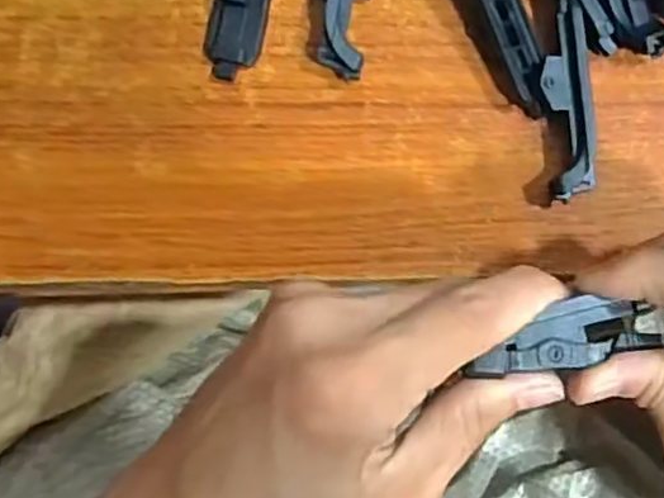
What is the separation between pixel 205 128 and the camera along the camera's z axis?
30.7 centimetres

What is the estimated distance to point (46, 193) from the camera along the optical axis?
314 millimetres

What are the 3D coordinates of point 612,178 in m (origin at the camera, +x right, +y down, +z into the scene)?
(0.102, -0.026, 0.280)

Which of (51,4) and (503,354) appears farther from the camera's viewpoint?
(51,4)

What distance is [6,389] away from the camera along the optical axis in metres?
0.388

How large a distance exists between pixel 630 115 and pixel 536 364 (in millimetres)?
121

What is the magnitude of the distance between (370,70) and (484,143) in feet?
0.162

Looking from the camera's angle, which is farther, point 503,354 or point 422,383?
point 503,354

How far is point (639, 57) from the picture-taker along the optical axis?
0.281 metres

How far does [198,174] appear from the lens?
0.306 metres

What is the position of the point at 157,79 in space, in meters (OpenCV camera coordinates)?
(-0.059, -0.061, 0.312)

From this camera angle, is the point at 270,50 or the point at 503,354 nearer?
the point at 503,354

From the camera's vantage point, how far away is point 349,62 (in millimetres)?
285

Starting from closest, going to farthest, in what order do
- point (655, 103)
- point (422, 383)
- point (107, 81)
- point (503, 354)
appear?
point (422, 383)
point (503, 354)
point (655, 103)
point (107, 81)

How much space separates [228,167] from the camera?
11.99 inches

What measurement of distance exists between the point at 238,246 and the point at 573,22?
0.142 m

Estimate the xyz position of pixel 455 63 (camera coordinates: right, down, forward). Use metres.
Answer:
(0.045, -0.068, 0.292)

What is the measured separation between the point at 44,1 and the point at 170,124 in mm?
64

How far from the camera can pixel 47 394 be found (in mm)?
387

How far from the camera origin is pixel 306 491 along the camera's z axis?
187 millimetres

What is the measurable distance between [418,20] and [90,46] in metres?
0.117

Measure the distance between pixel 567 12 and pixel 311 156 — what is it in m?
0.104

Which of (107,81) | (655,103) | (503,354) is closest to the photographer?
(503,354)
